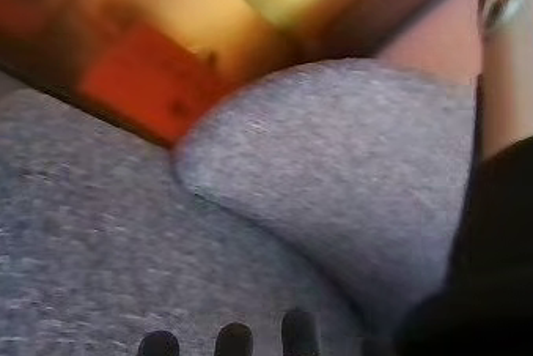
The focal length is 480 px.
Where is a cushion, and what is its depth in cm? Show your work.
Position in the image: (341, 155)
Edges: (290, 241), (416, 74)
Size in the image = √((416 − 290)² + (241 − 74)²) = 209 px
Real size ≈ 27.6 cm
Distance = focal length × real size / size in the image = 480 × 27.6 / 209 = 63.4 cm
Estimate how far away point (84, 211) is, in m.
0.440
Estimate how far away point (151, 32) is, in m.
1.032
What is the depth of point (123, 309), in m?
0.413
